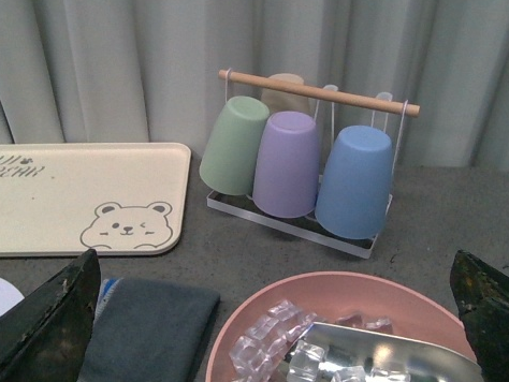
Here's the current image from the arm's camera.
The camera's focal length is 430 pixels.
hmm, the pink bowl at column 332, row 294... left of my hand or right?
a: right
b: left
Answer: a
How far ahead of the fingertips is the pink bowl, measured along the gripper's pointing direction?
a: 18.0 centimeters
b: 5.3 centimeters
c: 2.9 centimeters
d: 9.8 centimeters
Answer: a
